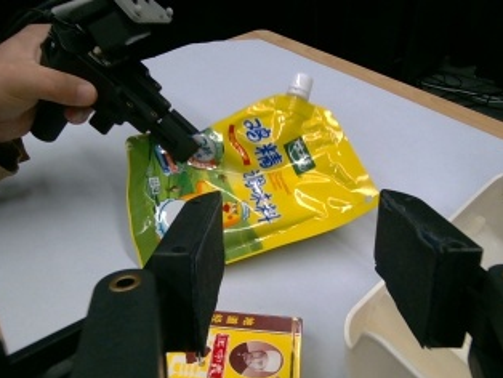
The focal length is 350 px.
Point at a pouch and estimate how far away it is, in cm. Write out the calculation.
Position in the image: (277, 172)
Opposite edges: (129, 216), (350, 147)
Apparent span = sqrt((350 - 129)^2 + (216 - 147)^2) = 232 px
True span: about 20.4 cm
Depth = focal length * true span / apparent span = 350 * 20.4 / 232 = 30.8 cm
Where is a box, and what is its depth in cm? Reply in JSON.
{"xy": [242, 353], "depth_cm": 21.6}
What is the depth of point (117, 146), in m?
0.411
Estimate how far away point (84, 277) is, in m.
0.284
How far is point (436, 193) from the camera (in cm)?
34.8
